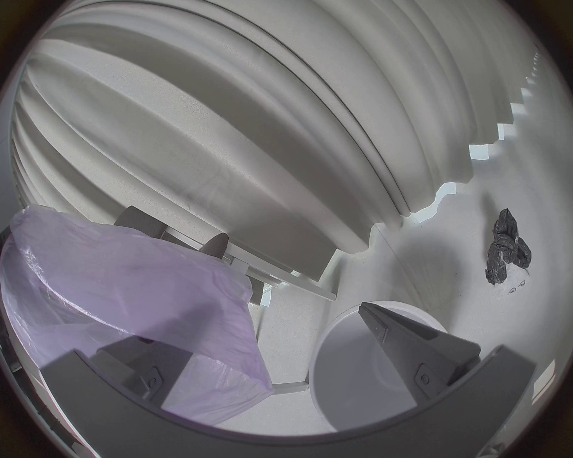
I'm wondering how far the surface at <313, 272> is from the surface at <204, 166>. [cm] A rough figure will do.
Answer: About 50 cm apart.
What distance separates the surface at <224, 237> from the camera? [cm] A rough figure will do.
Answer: Close to 32 cm.
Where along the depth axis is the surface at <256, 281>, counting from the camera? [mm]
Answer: Around 807 mm.
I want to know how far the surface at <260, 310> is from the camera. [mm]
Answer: It's about 808 mm away.
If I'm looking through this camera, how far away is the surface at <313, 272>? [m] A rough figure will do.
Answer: I'd say 0.57 m.
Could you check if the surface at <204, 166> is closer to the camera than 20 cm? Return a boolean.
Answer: false
